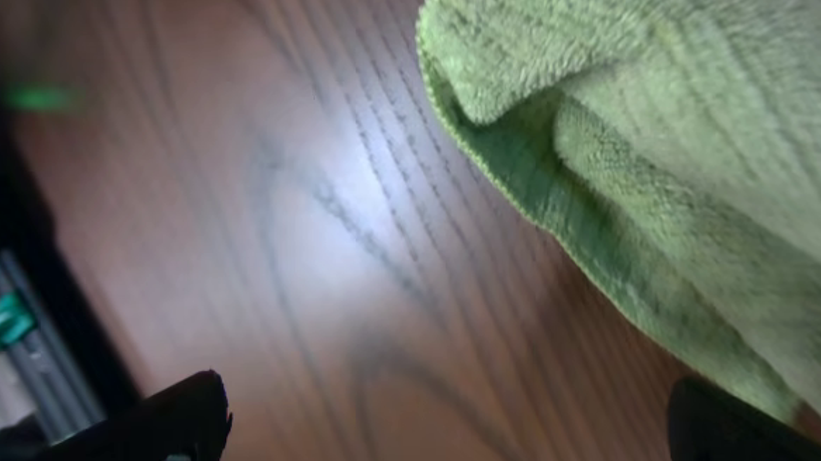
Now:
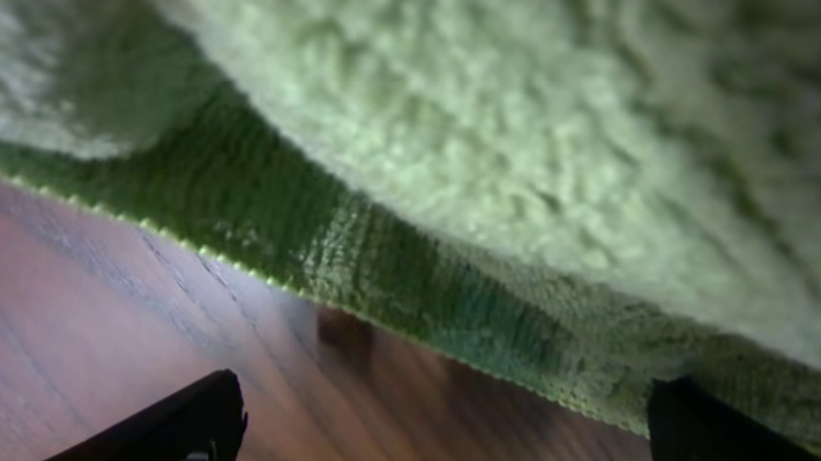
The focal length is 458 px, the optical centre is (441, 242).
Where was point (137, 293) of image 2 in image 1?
[382, 252]
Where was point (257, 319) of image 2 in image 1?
[461, 279]
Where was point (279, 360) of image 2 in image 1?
[467, 308]
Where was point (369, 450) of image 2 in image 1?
[512, 379]
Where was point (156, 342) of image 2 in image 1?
[384, 286]
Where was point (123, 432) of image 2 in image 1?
on the gripper
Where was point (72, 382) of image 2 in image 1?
[310, 308]
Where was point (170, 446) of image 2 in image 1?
on the gripper
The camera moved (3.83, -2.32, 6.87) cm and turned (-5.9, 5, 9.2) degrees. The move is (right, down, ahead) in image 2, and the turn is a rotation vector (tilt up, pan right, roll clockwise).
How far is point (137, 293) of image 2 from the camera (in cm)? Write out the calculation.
Match in image 1: (382, 252)
Lens distortion: small
Corrected for the turn = (382, 252) rotated by (5.9, -5, -9.2) degrees = (339, 217)
Parallax in x = 339 - 137 = 202 px
Pixels from centre = 339 - 441 = -102 px
Depth = (focal length * move right - pixels from centre * move ahead) / parallax = (458 * 3.83 - (-102) * 6.87) / 202 = (1754.14 - (-700.74)) / 202 = 2454.88 / 202 = 12.2 cm
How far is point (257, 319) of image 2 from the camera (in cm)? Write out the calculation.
Match in image 1: (461, 279)
Lens distortion: small
Corrected for the turn = (461, 279) rotated by (5.9, -5, -9.2) degrees = (423, 231)
Parallax in x = 423 - 257 = 166 px
Pixels from centre = 423 - 441 = -18 px
Depth = (focal length * move right - pixels from centre * move ahead) / parallax = (458 * 3.83 - (-18) * 6.87) / 166 = (1754.14 - (-123.66)) / 166 = 1877.8 / 166 = 11.3 cm
